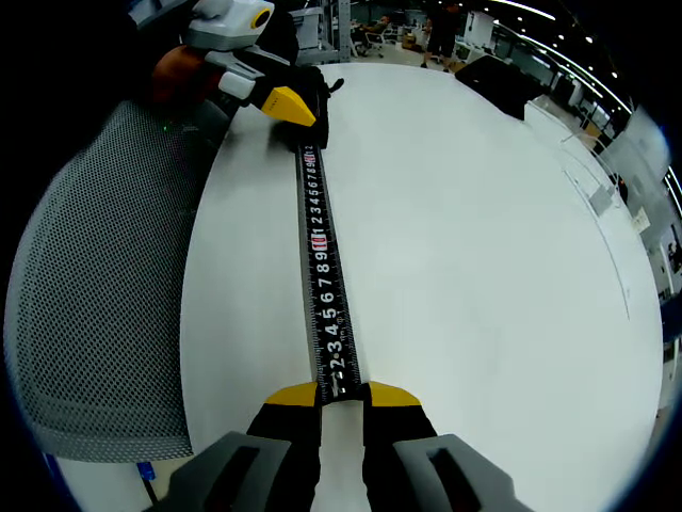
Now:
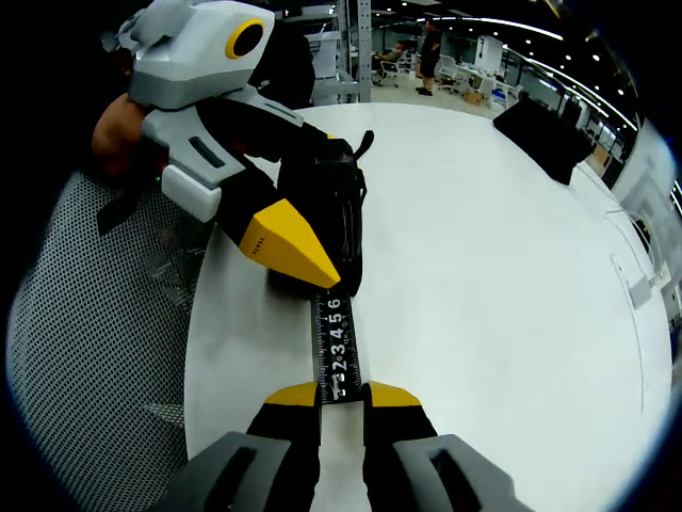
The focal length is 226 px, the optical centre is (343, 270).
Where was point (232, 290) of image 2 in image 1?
[241, 160]
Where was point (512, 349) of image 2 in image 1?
[448, 185]
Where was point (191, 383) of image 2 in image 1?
[202, 217]
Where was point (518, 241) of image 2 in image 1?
[454, 135]
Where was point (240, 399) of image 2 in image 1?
[240, 214]
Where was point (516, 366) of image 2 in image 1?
[454, 195]
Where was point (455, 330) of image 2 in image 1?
[397, 167]
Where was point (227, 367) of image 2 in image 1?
[233, 198]
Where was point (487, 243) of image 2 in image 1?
[425, 132]
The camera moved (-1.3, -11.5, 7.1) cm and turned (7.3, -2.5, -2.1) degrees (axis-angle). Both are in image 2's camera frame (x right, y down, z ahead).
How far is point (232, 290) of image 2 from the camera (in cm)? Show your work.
Match in image 1: (241, 160)
Lens distortion: too large to triangulate
Estimated depth ≈ 16.4 cm
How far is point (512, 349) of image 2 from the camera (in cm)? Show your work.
Match in image 1: (448, 185)
Lens distortion: too large to triangulate
Estimated depth ≈ 12.9 cm
